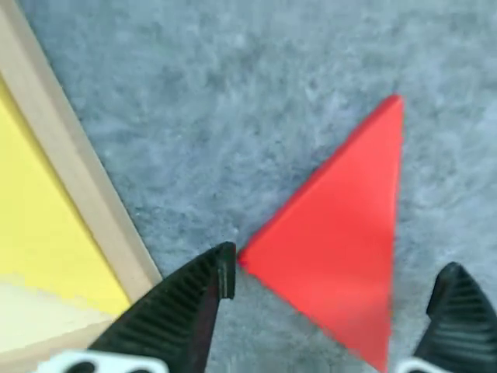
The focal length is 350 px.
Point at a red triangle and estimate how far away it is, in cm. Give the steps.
Location: (323, 252)
Edge pixels: (264, 225), (393, 233)
Span in pixels = √((393 - 264)² + (233 - 225)²) = 129 px
Real span ≈ 4.1 cm
Depth = focal length × real span / span in pixels = 350 × 4.1 / 129 = 11.1 cm
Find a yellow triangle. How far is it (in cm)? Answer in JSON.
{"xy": [50, 254], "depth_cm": 11.5}
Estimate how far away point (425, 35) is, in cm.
9.5
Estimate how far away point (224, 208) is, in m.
0.12
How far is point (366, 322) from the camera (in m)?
0.12
